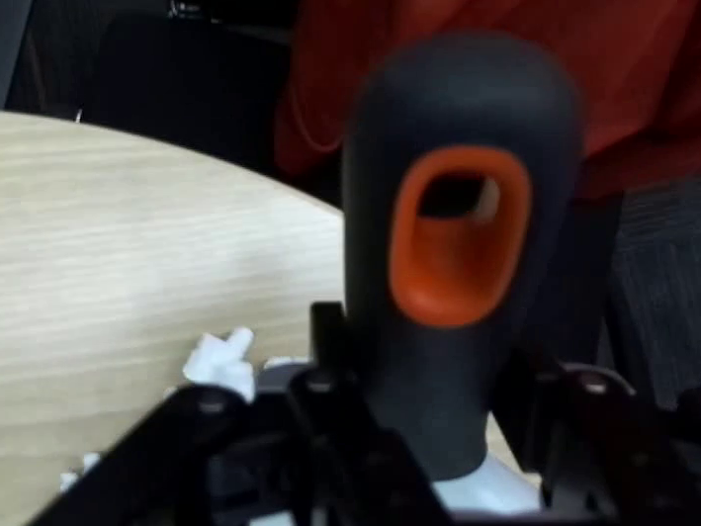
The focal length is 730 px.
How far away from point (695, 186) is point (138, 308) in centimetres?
121.6

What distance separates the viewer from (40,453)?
315mm

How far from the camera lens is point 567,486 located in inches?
4.57

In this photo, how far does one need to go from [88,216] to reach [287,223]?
0.305 feet

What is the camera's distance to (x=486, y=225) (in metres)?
0.13

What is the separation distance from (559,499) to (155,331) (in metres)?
0.24

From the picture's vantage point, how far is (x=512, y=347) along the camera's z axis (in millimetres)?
147

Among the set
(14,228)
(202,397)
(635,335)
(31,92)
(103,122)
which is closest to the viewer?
(202,397)

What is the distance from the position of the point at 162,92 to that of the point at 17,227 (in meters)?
0.32

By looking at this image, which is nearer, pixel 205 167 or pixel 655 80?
pixel 205 167

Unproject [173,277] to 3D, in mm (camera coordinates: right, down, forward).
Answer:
(-83, 7, 333)

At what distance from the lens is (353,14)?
384 mm

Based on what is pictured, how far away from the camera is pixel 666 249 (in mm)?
1299

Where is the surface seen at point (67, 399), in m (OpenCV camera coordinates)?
(-0.129, 0.063, 0.319)

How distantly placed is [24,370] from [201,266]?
93 millimetres

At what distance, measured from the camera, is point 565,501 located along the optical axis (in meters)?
0.12

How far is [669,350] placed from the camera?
1.28 meters

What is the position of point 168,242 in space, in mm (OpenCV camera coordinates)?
(-86, -10, 334)

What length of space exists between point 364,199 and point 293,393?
0.116 ft

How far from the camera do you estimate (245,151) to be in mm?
623

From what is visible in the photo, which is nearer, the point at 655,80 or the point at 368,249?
the point at 368,249

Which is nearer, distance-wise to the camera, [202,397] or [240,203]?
[202,397]

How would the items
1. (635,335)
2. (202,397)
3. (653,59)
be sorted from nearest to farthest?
(202,397) < (653,59) < (635,335)
